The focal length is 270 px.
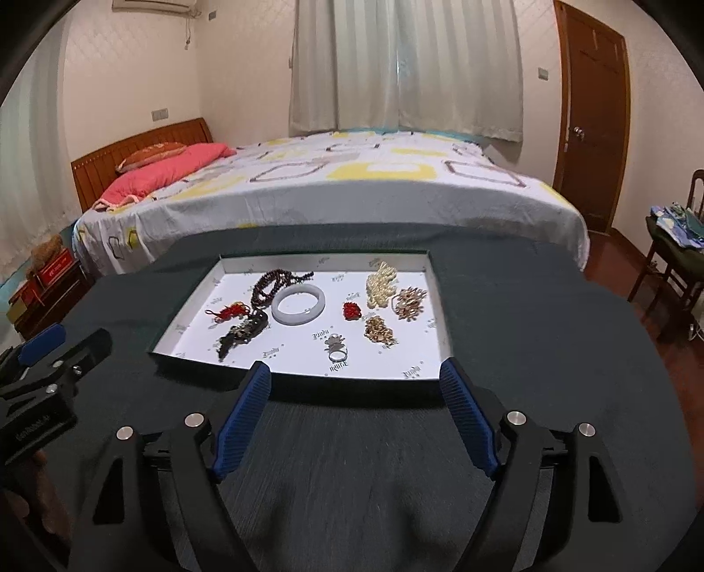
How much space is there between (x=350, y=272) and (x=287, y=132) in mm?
1920

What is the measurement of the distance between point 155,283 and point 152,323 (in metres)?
0.13

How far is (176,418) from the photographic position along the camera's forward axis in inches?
8.36

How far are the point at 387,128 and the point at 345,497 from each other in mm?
1932

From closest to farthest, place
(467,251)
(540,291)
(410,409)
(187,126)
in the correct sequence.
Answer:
(410,409) → (540,291) → (467,251) → (187,126)

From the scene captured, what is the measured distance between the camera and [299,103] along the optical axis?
1565mm

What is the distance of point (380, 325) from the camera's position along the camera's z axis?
0.30 m

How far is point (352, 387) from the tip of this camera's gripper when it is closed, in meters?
0.10

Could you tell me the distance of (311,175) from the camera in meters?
0.63

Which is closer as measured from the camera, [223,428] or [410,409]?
[223,428]

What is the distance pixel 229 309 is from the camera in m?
0.33

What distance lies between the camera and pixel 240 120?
5.665 ft

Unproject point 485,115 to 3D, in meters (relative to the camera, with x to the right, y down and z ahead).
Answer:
(0.873, -1.209, 1.371)

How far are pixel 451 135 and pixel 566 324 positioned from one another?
5.589 ft

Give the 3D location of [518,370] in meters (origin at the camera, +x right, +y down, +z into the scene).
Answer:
(0.171, 0.080, 0.239)

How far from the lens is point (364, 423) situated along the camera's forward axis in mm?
215

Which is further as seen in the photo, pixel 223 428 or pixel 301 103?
pixel 301 103

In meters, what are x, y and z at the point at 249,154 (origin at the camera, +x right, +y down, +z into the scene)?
(-0.616, -0.815, 1.330)

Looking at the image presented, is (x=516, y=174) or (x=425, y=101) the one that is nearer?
(x=516, y=174)

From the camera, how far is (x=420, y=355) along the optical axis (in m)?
0.27

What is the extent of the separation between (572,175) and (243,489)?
2493 millimetres

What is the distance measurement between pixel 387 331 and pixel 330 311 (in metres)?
0.08

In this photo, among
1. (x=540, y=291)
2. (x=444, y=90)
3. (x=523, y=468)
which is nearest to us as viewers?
(x=523, y=468)

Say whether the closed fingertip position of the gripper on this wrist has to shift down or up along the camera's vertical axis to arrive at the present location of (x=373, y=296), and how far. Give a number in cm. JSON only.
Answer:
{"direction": "up", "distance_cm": 3.5}

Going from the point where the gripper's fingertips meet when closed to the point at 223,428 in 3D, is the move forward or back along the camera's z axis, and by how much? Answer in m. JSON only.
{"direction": "back", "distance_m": 0.060}

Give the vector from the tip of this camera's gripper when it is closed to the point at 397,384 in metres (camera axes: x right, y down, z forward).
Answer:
(0.033, 0.036, 0.081)

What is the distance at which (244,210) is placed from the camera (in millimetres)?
617
